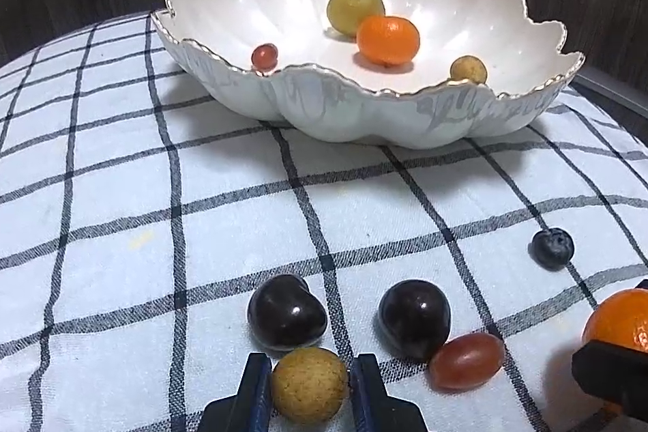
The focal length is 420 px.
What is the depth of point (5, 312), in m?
0.15
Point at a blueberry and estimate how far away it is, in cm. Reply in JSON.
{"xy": [552, 246], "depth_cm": 17.3}
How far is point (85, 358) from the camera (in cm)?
14.3
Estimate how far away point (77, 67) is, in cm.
29.9
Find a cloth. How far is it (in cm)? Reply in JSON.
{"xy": [86, 228], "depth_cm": 18.6}
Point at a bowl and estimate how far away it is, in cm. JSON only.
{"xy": [325, 89], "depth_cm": 16.0}
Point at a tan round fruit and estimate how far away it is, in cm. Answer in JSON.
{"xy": [310, 375], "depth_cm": 10.8}
